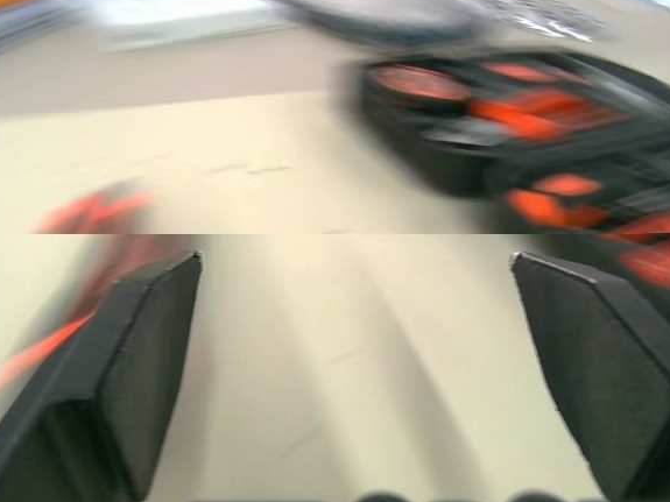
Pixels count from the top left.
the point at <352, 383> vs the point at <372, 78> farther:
point at <372, 78>
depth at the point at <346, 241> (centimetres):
20.1
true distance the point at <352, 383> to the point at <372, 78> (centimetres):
20.3
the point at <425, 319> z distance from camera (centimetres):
17.2
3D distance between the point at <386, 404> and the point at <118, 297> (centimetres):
9.5
